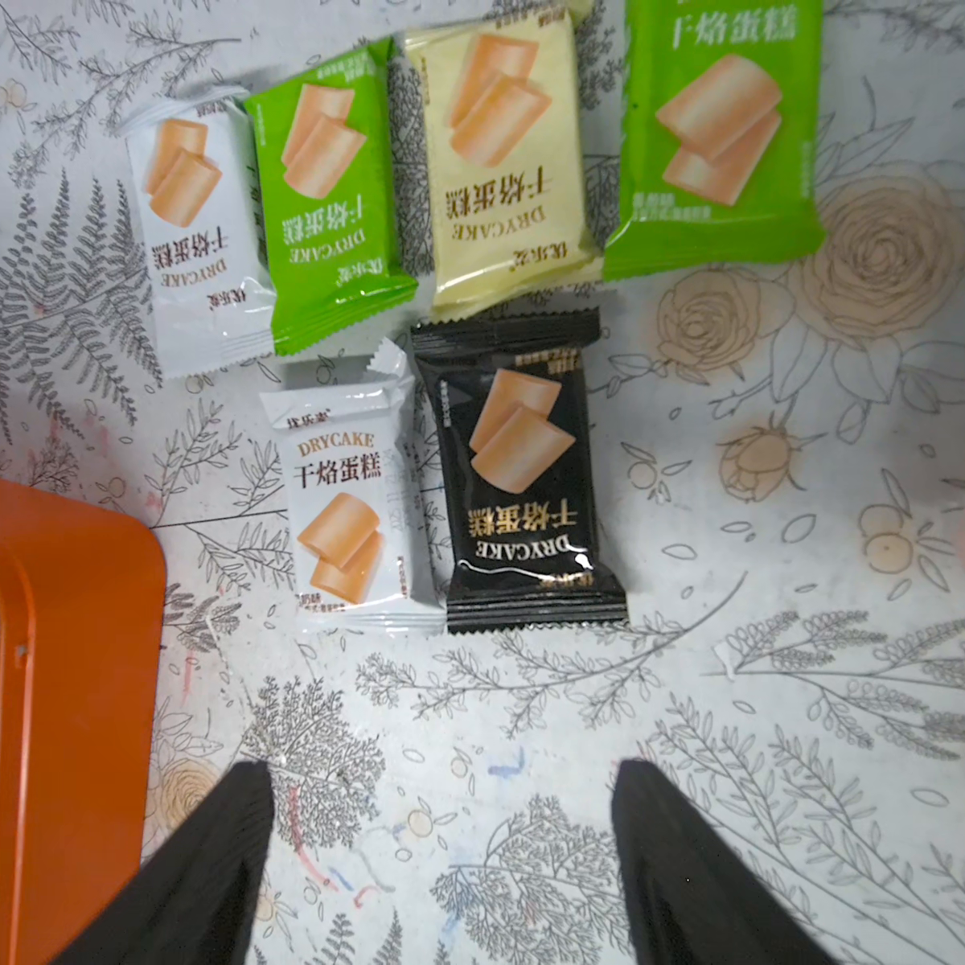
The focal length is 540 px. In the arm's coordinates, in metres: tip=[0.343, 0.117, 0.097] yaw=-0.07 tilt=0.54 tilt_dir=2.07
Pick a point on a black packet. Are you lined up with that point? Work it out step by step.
Black packet: at (532, 574)
Going straight down, the gripper lands at: (522, 649)
Gap right in the image ~ 0.005 m
Gap up in the image ~ 0.025 m
Image right, in the arm's axes = (cos(yaw), sin(yaw)) = (cos(-0.07), sin(-0.07)) = (0.998, -0.070)
Image up, in the arm's axes = (-sin(yaw), cos(yaw)) = (0.070, 0.998)
Move = gap right * image right + gap up * image up = 0.005 * (0.998, -0.070) + 0.025 * (0.070, 0.998) = (0.007, 0.025) m
New position = tip + move = (0.343, 0.117) + (0.007, 0.025) = (0.350, 0.142) m
Length of the move = sqrt(0.007**2 + 0.025**2) = 0.026 m
Lined up (within 0.02 m)? 0.026 >= 0.02, so no
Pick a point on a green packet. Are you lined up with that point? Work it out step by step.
Green packet: at (720, 122)
Going straight down, the gripper lands at: (522, 649)
Gap right in the image ~ 0.051 m
Gap up in the image ~ 0.133 m
Image right, in the arm's axes = (cos(yaw), sin(yaw)) = (cos(-0.07), sin(-0.07)) = (0.998, -0.070)
Image up, in the arm's axes = (-sin(yaw), cos(yaw)) = (0.070, 0.998)
Move = gap right * image right + gap up * image up = 0.051 * (0.998, -0.070) + 0.133 * (0.070, 0.998) = (0.060, 0.129) m
New position = tip + move = (0.343, 0.117) + (0.060, 0.129) = (0.403, 0.246) m
Length of the move = sqrt(0.060**2 + 0.129**2) = 0.142 m
Lined up (within 0.02 m)? 0.142 >= 0.02, so no
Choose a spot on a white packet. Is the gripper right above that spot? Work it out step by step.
White packet: at (339, 427)
Going straight down, the gripper lands at: (522, 649)
Gap right in the image ~ -0.056 m
Gap up in the image ~ 0.066 m
Image right, in the arm's axes = (cos(yaw), sin(yaw)) = (cos(-0.07), sin(-0.07)) = (0.998, -0.070)
Image up, in the arm's axes = (-sin(yaw), cos(yaw)) = (0.070, 0.998)
Move = gap right * image right + gap up * image up = -0.056 * (0.998, -0.070) + 0.066 * (0.070, 0.998) = (-0.051, 0.070) m
New position = tip + move = (0.343, 0.117) + (-0.051, 0.070) = (0.292, 0.187) m
Length of the move = sqrt((-0.051)**2 + 0.070**2) = 0.087 m
Lined up (within 0.02 m)? 0.087 >= 0.02, so no
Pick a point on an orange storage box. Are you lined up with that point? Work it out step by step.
Orange storage box: at (50, 571)
Going straight down, the gripper lands at: (522, 649)
Gap right in the image ~ -0.146 m
Gap up in the image ~ 0.022 m
Image right, in the arm's axes = (cos(yaw), sin(yaw)) = (cos(-0.07), sin(-0.07)) = (0.998, -0.070)
Image up, in the arm's axes = (-sin(yaw), cos(yaw)) = (0.070, 0.998)
Move = gap right * image right + gap up * image up = -0.146 * (0.998, -0.070) + 0.022 * (0.070, 0.998) = (-0.144, 0.032) m
New position = tip + move = (0.343, 0.117) + (-0.144, 0.032) = (0.199, 0.149) m
Length of the move = sqrt((-0.144)**2 + 0.032**2) = 0.148 m
Lined up (within 0.02 m)? 0.148 >= 0.02, so no
